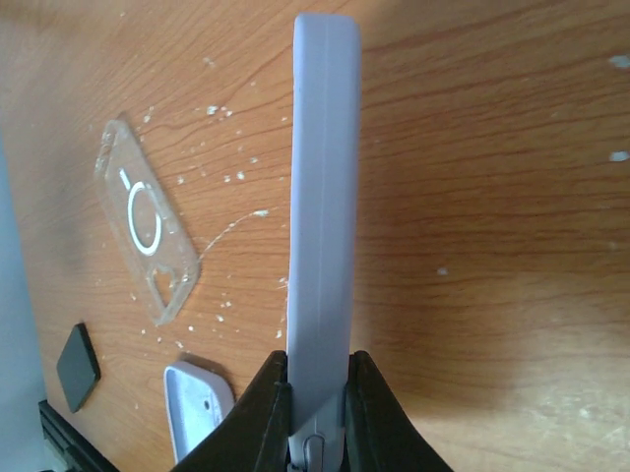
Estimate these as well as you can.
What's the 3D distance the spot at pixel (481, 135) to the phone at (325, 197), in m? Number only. 0.08
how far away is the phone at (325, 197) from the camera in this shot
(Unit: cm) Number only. 7
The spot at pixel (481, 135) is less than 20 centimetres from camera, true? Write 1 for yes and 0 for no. 1
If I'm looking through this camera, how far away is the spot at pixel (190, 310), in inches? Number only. 10
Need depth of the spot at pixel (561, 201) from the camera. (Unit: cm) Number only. 11
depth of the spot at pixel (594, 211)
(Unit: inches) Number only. 4
